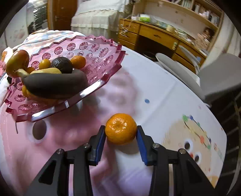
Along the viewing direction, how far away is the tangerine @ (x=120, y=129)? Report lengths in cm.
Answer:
Roughly 9.8 cm.
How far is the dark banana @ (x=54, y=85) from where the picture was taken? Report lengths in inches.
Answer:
Roughly 3.1 in from the viewpoint.
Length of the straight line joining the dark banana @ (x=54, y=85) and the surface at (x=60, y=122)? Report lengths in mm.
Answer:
Roughly 83 mm.
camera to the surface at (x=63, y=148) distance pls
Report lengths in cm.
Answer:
Looks like 11.1 cm.
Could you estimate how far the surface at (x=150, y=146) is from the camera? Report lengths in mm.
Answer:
Its depth is about 75 mm.
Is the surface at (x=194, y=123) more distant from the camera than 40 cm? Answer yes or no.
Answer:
no
